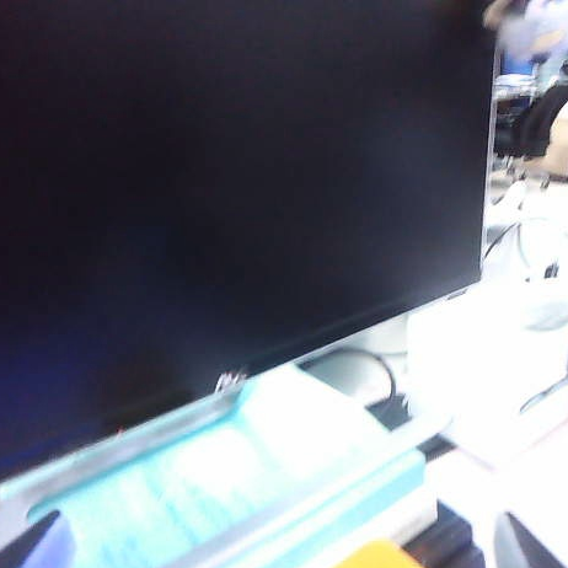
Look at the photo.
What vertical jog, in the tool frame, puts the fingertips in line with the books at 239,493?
down 22.4 centimeters

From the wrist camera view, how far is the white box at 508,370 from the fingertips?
42.9 centimeters

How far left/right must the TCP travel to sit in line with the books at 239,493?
left 5.7 centimeters

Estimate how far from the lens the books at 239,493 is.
38.2 centimeters

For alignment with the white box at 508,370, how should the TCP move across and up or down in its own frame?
right 15.9 centimeters, down 21.5 centimeters

